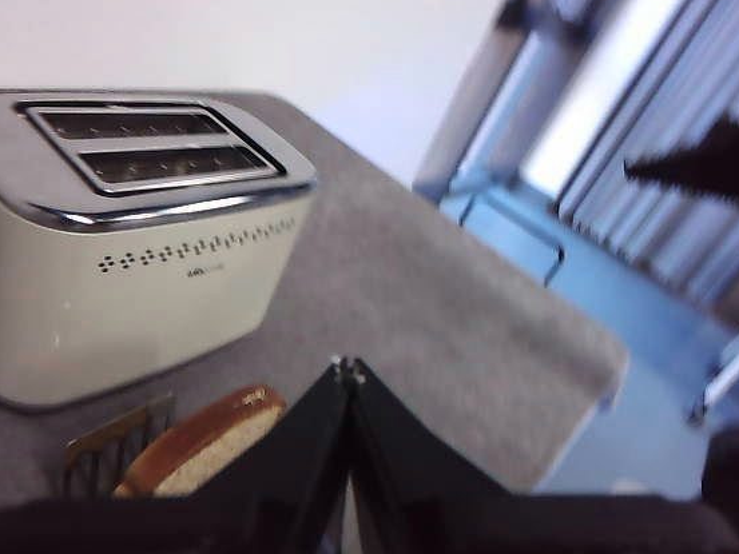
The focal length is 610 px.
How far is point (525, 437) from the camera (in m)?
0.61
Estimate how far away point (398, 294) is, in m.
0.74
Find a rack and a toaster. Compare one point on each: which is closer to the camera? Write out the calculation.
Rack: pixel (112, 437), depth ≈ 42.9 cm
Toaster: pixel (112, 256), depth ≈ 36.7 cm
Depths: 36.7 < 42.9
Answer: toaster
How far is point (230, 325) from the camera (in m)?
0.52
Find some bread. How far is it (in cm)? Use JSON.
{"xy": [207, 437], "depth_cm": 30.7}
